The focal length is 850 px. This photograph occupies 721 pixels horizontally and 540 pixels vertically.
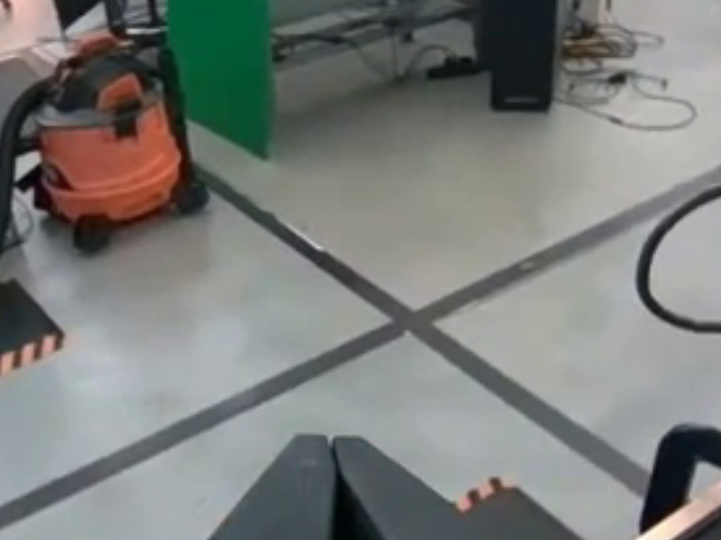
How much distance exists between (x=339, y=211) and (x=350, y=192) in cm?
14.1

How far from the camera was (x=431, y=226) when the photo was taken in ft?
9.496

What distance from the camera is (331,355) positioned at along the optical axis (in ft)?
7.605

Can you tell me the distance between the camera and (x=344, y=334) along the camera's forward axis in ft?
7.885

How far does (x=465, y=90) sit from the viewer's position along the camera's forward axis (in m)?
3.883

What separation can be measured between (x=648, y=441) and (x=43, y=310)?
5.797ft

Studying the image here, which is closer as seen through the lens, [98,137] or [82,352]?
[82,352]

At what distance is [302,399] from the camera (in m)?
2.159

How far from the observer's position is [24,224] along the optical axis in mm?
3074

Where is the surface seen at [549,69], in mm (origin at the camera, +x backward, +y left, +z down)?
(-3574, -742, -798)

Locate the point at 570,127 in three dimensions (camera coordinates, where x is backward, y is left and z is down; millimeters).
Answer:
(-3489, -808, -553)

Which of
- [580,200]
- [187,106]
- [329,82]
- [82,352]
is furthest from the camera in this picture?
[329,82]

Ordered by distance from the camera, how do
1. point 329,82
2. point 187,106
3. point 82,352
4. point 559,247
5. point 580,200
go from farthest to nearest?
point 329,82 → point 187,106 → point 580,200 → point 559,247 → point 82,352

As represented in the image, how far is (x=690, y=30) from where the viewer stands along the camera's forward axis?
4.324m

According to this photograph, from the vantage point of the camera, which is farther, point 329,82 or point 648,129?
point 329,82

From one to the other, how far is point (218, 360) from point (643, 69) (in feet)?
8.367

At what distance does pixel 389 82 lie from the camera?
4.038m

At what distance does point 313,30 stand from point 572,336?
7.595 feet

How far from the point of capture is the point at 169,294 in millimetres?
2621

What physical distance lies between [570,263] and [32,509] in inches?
66.71

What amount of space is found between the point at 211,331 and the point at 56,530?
31.39 inches

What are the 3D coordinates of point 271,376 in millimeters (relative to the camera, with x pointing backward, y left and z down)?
(-2249, 242, 285)

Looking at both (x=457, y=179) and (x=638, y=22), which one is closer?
(x=457, y=179)
